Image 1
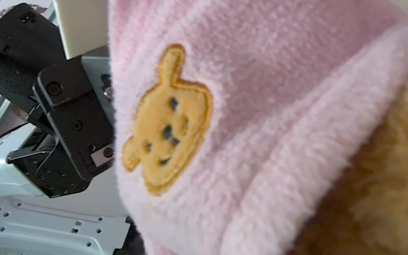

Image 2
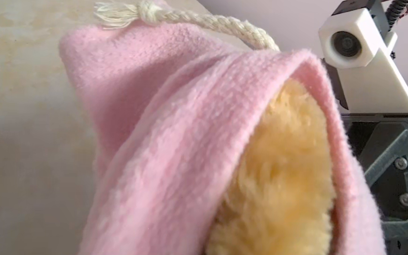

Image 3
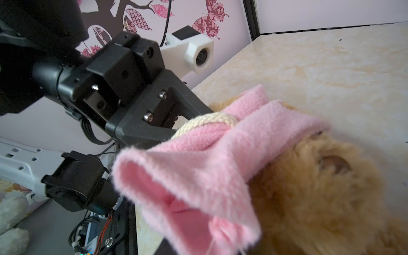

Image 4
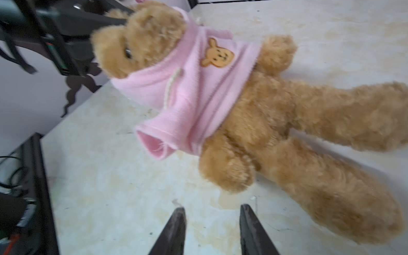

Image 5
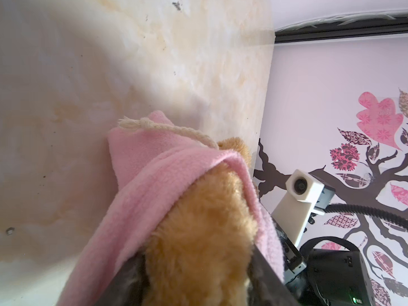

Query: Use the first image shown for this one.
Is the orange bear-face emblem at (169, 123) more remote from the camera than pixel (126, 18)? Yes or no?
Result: No.
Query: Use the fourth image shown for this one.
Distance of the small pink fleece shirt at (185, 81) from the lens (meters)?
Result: 0.152
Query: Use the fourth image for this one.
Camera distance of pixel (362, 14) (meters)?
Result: 0.315
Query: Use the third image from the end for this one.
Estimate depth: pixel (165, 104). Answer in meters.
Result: 0.119
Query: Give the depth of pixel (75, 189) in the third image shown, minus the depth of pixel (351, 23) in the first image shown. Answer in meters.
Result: 0.177
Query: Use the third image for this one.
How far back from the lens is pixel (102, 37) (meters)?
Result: 0.476
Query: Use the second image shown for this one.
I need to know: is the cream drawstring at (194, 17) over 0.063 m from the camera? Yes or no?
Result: Yes.
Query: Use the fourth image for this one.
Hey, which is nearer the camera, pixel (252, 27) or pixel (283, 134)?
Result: pixel (283, 134)
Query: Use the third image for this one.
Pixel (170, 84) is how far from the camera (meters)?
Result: 0.119
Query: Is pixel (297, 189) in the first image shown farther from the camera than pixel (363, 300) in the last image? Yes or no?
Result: No.
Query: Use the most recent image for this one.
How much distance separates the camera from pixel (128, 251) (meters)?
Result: 0.075
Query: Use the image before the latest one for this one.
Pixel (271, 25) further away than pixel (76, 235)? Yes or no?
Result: Yes.
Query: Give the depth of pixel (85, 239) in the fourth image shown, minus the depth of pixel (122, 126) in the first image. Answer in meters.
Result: 0.173
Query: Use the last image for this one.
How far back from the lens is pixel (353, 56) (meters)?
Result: 0.656
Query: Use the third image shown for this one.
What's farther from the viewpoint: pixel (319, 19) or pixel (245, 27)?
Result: pixel (245, 27)
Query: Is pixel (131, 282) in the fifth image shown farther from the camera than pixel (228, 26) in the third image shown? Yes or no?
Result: No.
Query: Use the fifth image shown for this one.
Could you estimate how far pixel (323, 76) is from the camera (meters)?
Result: 0.687
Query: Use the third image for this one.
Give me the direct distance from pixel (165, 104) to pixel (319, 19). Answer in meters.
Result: 0.627
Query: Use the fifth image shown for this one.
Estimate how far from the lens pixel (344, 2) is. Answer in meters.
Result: 0.591
